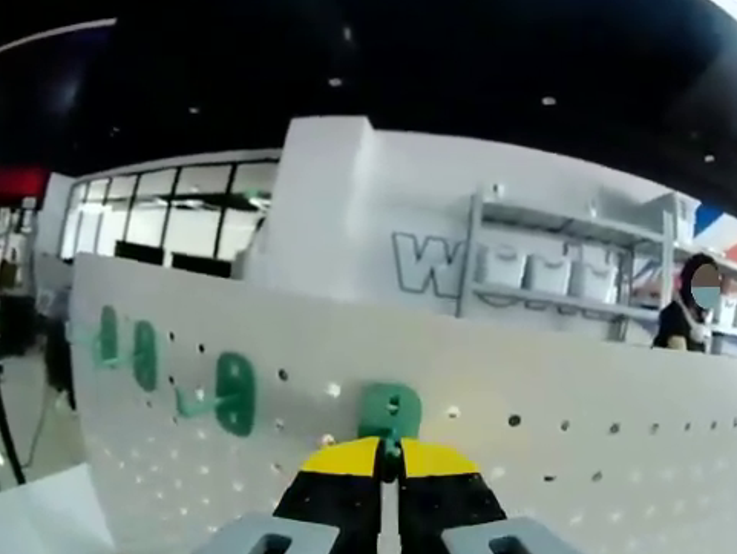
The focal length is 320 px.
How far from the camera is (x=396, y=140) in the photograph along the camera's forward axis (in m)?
2.736

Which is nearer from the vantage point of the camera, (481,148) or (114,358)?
(114,358)

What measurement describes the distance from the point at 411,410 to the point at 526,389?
0.156ft

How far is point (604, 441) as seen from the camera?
102mm

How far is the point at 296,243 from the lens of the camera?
101.87 inches

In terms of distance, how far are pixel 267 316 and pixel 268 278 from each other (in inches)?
101.74

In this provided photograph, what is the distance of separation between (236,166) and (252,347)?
411.3 cm

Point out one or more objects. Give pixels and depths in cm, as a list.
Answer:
- white pegboard (628, 428): 9.9 cm
- green hook (388, 408): 12.4 cm

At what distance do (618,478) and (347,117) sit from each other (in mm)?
2935

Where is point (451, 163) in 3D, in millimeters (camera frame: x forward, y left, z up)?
(2604, -697, 978)

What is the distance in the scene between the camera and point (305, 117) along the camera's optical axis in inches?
106.56

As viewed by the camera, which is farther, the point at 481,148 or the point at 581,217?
the point at 481,148

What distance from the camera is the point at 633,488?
0.304 feet

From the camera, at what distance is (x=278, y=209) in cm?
265.6

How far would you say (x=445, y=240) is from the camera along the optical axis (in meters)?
2.581

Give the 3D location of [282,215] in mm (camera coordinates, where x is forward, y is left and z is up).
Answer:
(2640, 724, 516)

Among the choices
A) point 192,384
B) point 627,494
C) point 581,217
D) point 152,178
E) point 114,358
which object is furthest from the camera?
point 152,178

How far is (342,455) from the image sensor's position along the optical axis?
0.090 metres
